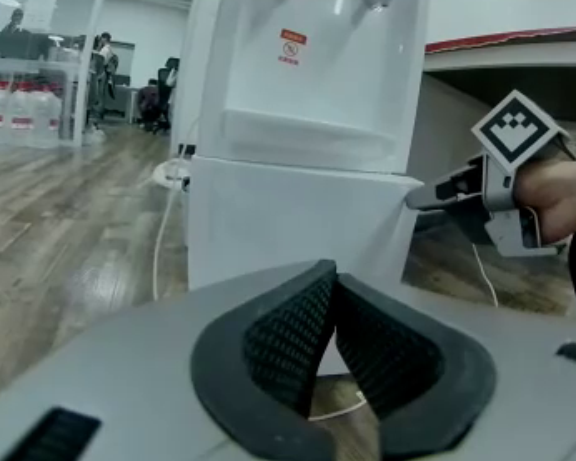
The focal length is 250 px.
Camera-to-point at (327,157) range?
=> ~29.9 centimeters
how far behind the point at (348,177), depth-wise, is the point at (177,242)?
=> ~59.2 centimeters
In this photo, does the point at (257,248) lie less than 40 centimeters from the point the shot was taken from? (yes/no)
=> yes
